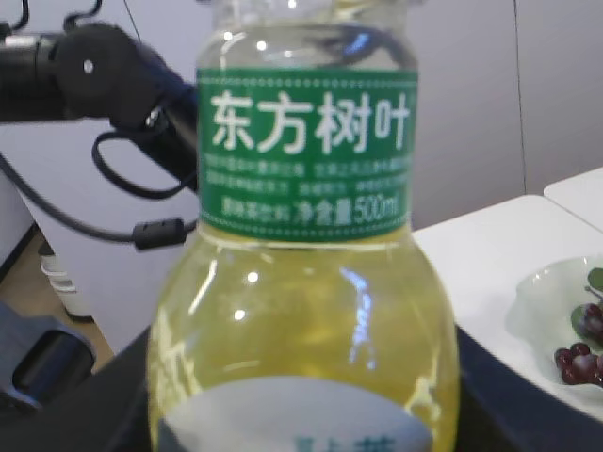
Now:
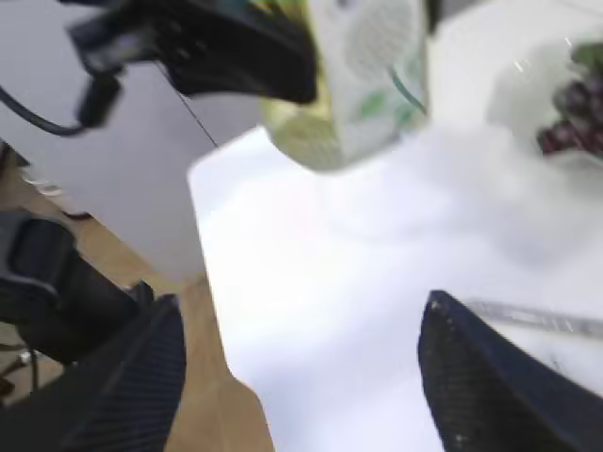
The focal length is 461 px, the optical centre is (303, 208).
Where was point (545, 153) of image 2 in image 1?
[563, 375]
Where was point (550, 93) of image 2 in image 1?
[568, 309]
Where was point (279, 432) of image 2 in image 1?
out of view
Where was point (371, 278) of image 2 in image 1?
out of view
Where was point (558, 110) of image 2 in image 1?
[576, 330]
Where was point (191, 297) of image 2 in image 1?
hidden
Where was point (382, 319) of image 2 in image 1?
out of view
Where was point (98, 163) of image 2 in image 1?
[121, 273]
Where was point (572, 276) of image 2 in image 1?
out of view
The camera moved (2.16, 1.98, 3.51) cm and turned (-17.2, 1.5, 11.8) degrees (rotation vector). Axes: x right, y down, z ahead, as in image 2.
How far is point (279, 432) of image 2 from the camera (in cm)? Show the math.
Match in image 1: out of view, so can't triangulate
Depth by eye ≈ 42.3 cm
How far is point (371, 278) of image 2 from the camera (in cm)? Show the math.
Match in image 1: out of view, so can't triangulate
Depth by eye ≈ 48.6 cm
